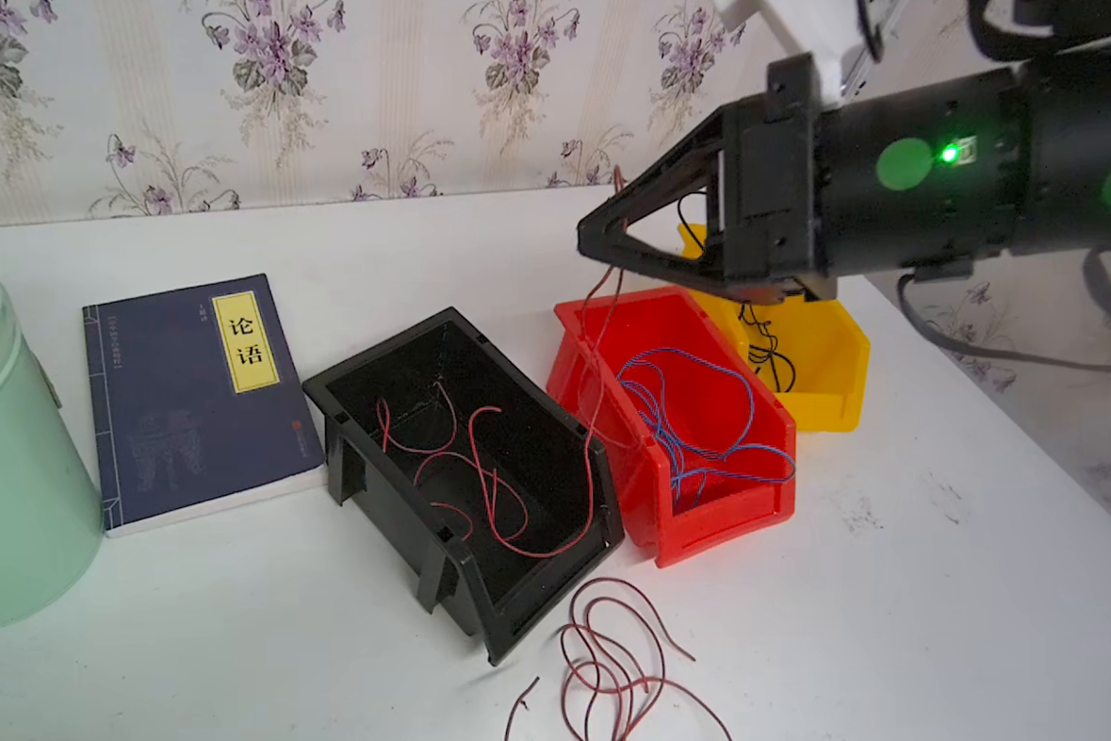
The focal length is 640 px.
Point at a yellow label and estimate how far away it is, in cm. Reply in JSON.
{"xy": [236, 308], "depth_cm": 48.1}
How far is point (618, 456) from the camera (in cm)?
43.1
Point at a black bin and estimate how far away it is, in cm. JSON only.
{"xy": [468, 563], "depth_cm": 32.3}
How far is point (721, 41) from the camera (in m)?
0.710
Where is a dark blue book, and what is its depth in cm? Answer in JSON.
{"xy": [204, 434], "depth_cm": 41.3}
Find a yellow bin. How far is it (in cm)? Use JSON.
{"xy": [821, 386], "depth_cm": 54.3}
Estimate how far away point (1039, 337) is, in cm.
67.4
